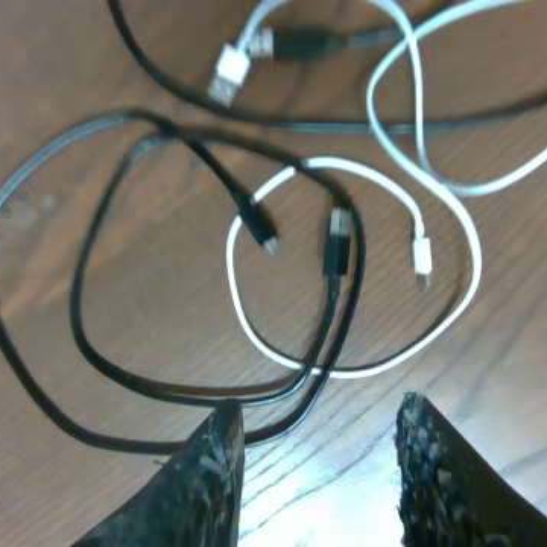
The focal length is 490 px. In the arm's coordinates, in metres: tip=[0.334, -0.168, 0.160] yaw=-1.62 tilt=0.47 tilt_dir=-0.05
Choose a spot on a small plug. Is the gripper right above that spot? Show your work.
Small plug: pixel (234, 60)
Spot straight below the gripper: (314, 350)
Gap right in the image ~ -0.041 m
Gap up in the image ~ 0.149 m
Image right, in the arm's axes = (cos(yaw), sin(yaw)) = (cos(-1.62), sin(-1.62)) = (-0.049, -0.999)
Image up, in the arm's axes = (-sin(yaw), cos(yaw)) = (0.999, -0.049)
Move = gap right * image right + gap up * image up = -0.041 * (-0.049, -0.999) + 0.149 * (0.999, -0.049) = (0.151, 0.034) m
New position = tip + move = (0.334, -0.168) + (0.151, 0.034) = (0.485, -0.134) m
Distance to move = sqrt(0.151**2 + 0.034**2) = 0.155 m
Lined up (within 0.02 m)? 0.155 >= 0.02, so no
